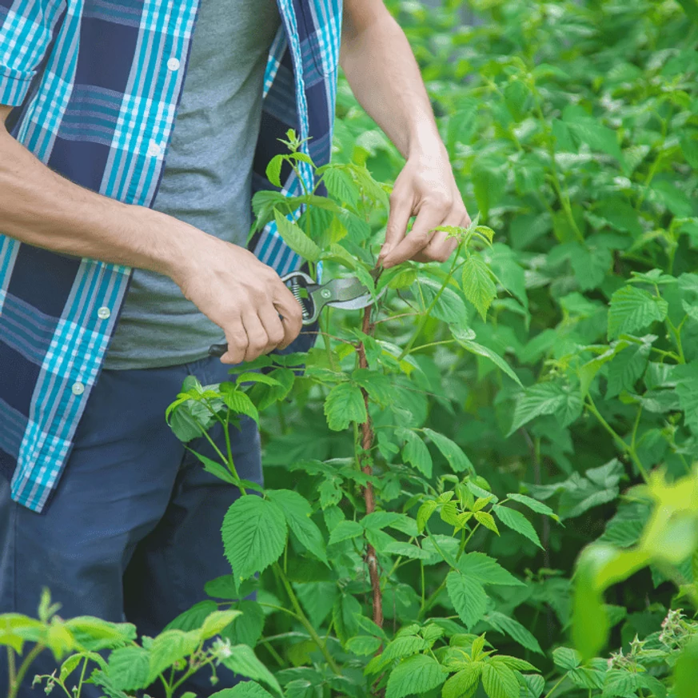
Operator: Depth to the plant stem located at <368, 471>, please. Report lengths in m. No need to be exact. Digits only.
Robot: 1.4
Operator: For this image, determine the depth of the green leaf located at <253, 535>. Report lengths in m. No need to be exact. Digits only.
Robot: 1.3
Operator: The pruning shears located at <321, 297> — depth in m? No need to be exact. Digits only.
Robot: 1.4
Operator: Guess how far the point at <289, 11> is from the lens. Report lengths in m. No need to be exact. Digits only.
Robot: 1.4
